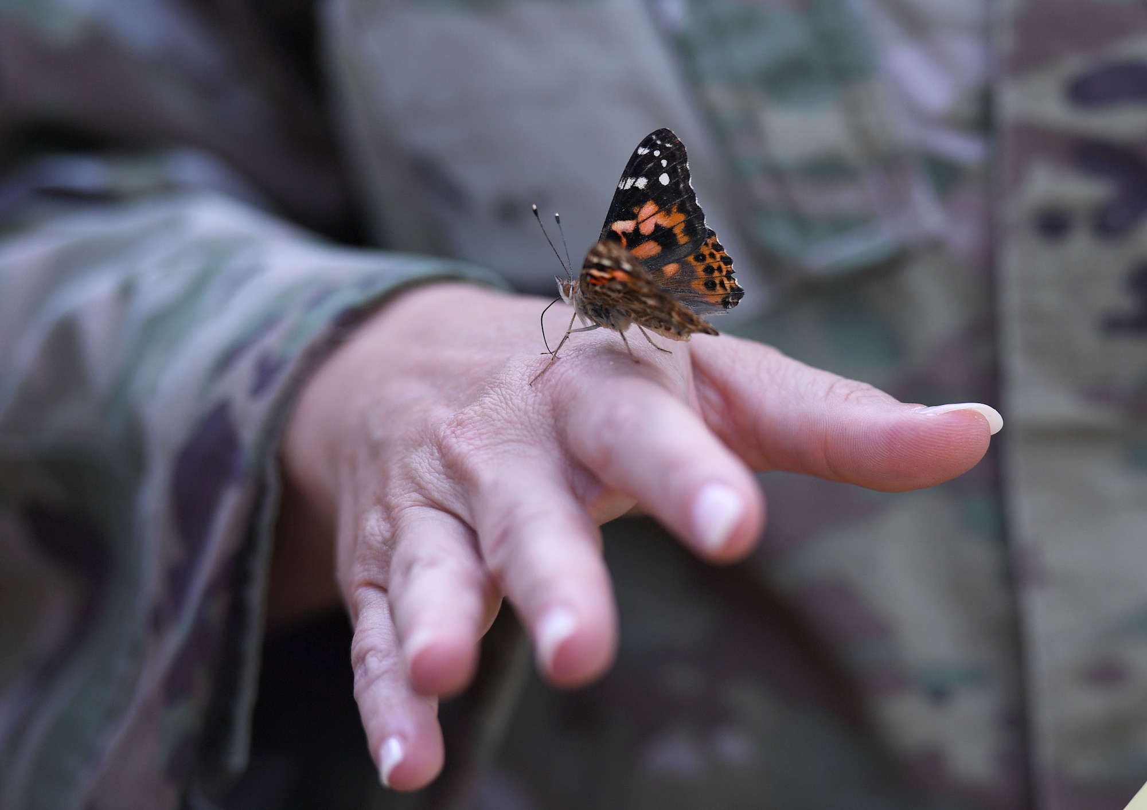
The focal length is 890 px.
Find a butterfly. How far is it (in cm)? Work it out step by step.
Position in the image: (652, 255)
Edge pixels: (629, 356), (678, 138)
Size in pixels = √((678 - 629)² + (356 - 138)²) = 223 px
True size ≈ 3.8 cm
Depth = focal length × true size / size in pixels = 890 × 3.8 / 223 = 15.2 cm
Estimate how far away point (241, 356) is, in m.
0.175
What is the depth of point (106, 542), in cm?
20.2
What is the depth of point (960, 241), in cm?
21.2
